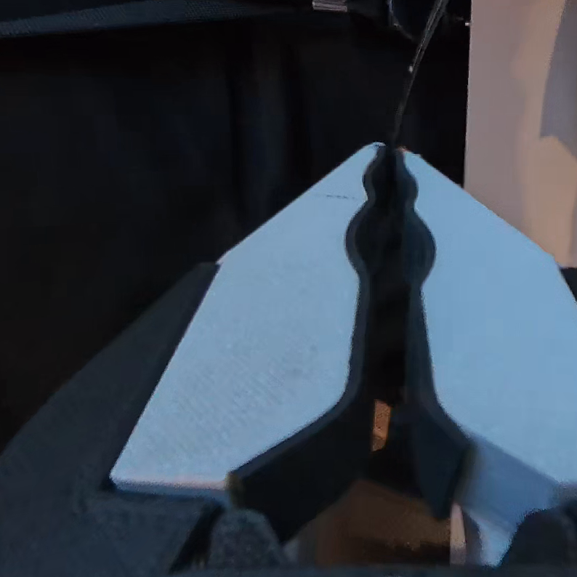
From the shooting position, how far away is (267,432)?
0.073 metres

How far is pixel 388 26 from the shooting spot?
23.2 centimetres

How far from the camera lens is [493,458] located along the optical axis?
0.220ft

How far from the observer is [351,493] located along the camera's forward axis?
0.338 metres

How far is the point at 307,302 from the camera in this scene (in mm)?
90

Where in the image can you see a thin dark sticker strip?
[439, 13]

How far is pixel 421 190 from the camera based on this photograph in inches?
4.42

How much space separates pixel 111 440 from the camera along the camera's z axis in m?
0.076

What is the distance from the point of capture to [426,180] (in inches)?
4.49
